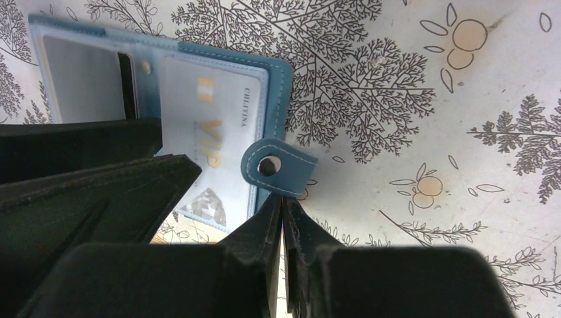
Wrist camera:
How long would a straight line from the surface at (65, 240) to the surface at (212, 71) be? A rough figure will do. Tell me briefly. Straight-line distance, the surface at (65, 240) to the surface at (212, 71): 9 centimetres.
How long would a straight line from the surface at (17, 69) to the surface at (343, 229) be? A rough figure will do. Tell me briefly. Straight-line distance, the surface at (17, 69) to the surface at (343, 229): 23 centimetres.
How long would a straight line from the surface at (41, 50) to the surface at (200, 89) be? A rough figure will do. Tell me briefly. Straight-line distance, the surface at (41, 50) to the surface at (200, 89): 12 centimetres.
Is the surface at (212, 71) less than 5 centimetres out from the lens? Nope.
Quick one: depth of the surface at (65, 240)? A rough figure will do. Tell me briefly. Measured from the camera, the surface at (65, 240) is 10 centimetres away.
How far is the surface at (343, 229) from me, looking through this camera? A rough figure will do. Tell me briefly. Along the camera's viewing axis, the surface at (343, 229) is 15 centimetres out.
